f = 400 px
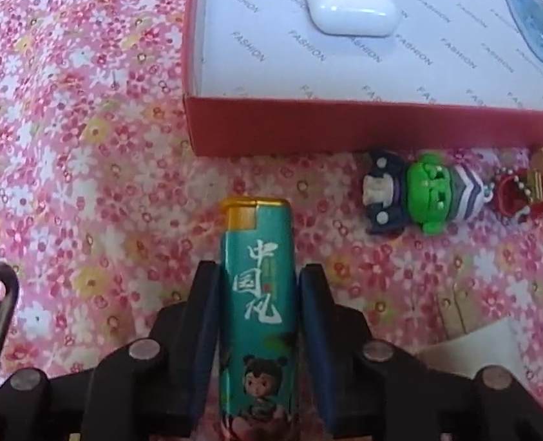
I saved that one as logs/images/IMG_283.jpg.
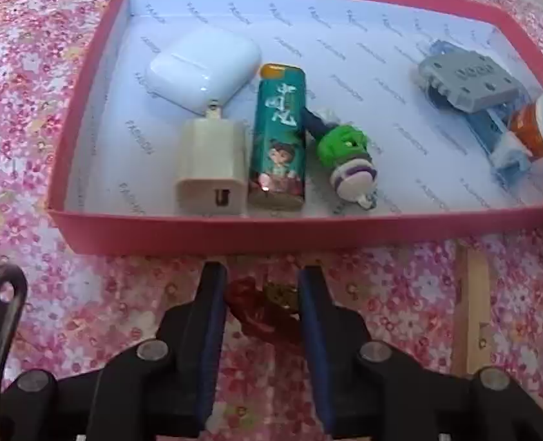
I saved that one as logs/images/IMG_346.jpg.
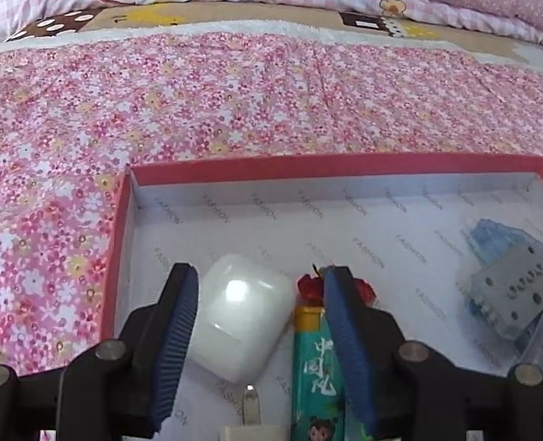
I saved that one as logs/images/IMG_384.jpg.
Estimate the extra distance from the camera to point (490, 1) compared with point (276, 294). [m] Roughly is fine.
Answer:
0.39
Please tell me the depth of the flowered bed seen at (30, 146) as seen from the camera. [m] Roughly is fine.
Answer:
0.26
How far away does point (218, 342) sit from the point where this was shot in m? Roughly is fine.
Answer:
0.16
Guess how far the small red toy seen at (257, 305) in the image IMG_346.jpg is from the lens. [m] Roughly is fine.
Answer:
0.12
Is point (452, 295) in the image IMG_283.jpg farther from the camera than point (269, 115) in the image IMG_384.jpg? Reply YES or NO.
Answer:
NO
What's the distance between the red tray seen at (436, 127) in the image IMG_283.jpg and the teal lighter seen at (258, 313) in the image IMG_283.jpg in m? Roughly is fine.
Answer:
0.09
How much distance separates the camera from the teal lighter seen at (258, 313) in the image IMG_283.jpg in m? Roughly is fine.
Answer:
0.11
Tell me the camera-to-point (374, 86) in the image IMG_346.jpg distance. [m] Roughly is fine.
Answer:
0.21
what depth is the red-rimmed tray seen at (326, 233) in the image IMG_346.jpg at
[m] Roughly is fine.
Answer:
0.13
